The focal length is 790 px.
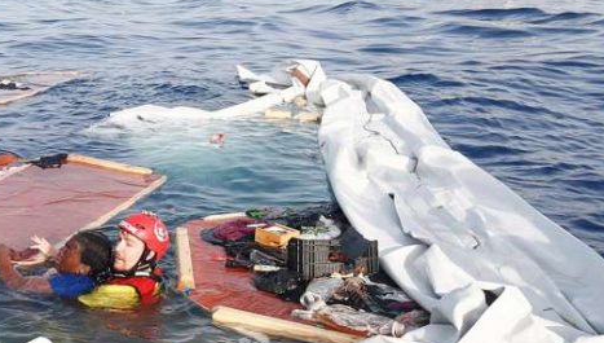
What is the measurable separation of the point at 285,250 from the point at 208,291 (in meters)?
1.04

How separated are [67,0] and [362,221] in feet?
137

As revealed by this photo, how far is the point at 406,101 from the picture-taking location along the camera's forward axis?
44.4ft

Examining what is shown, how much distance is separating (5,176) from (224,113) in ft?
16.9

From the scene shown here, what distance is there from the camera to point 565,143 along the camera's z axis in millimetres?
14084

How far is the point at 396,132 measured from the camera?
1201cm

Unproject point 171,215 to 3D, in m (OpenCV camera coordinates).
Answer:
(-1.65, 0.56, 9.86)

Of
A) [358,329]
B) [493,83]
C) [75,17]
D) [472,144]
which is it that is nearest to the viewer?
[358,329]

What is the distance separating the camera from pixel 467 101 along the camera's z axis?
17.9 metres

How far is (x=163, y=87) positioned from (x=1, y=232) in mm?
10842

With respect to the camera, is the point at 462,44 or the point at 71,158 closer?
the point at 71,158

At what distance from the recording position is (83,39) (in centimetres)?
2836

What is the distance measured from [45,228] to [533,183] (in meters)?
6.93

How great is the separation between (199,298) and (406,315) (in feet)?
6.15

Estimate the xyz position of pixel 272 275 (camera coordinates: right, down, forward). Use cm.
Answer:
(-28, 98, 743)

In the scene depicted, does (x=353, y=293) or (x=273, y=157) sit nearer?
(x=353, y=293)

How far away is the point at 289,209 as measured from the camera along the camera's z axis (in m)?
9.69

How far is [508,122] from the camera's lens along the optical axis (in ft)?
51.9

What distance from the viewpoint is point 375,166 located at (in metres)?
10.3

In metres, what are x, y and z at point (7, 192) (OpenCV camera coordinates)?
(-3.77, 0.26, 9.81)

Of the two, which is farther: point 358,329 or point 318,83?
point 318,83

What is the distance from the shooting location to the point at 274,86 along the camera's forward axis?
18.5 metres

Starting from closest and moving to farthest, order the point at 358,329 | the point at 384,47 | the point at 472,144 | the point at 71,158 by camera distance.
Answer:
the point at 358,329
the point at 71,158
the point at 472,144
the point at 384,47
